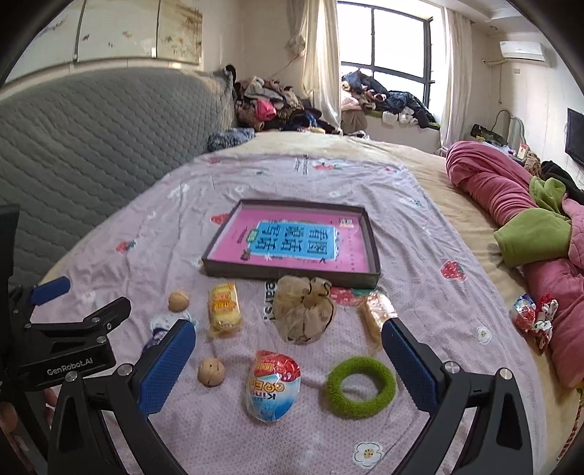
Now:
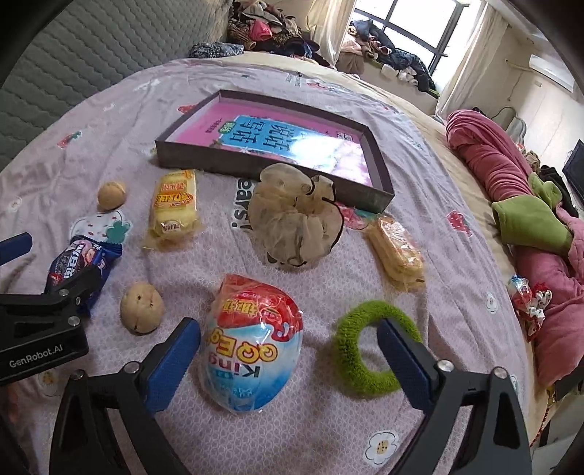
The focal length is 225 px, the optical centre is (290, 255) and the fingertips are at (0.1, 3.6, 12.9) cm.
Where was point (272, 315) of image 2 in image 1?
[281, 369]
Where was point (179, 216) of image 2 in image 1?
[229, 317]
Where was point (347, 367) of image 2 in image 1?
[336, 399]
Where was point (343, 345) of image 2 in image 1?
[329, 385]
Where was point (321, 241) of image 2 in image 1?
[318, 324]
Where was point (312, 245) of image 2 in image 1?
[312, 327]
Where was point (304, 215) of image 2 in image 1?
[306, 308]
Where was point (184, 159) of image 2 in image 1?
[224, 270]
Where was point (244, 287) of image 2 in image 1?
[267, 357]
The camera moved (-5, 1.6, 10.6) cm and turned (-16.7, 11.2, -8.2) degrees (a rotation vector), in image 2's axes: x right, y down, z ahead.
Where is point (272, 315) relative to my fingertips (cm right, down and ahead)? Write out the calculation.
In image 1: (281, 369)
Lens distortion: small
Corrected for the turn = (281, 369) rotated by (16.7, -11.2, 8.2) degrees = (228, 292)
Disparity in x = 228 - 272 = -44 px
Pixels from centre = 228 - 290 = -62 px
Depth = (focal length × move right - pixels from centre × move ahead) / disparity = (225 × (-5) - (-62) × 10.6) / (-44) = (-1125 - (-657.2)) / (-44) = -467.8 / (-44) = 10.6 cm
Right of the camera = (x - centre x) × depth / focal length = (272 - 290) × 10.6 / 225 = -0.8 cm
Down from the camera = (y - centre y) × depth / focal length = (315 - 255) × 10.6 / 225 = 2.8 cm
Offset = (right, down, depth) - fingertips = (-0.8, 2.8, 10.6) - (0.1, 3.6, 12.9) = (-0.9, -0.8, -2.3) cm
Would the fingertips close on that exact spot? maybe
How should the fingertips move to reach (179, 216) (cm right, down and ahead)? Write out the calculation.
In image 1: (229, 317)
Lens distortion: too large to triangulate
Depth by eye ≈ 15.8 cm
Right of the camera ≈ -8.6 cm
Down from the camera ≈ -3.0 cm
Offset = (right, down, depth) - fingertips = (-8.6, -3.0, 15.8) - (0.1, 3.6, 12.9) = (-8.7, -6.6, 2.9) cm
Would the fingertips close on that exact spot? no
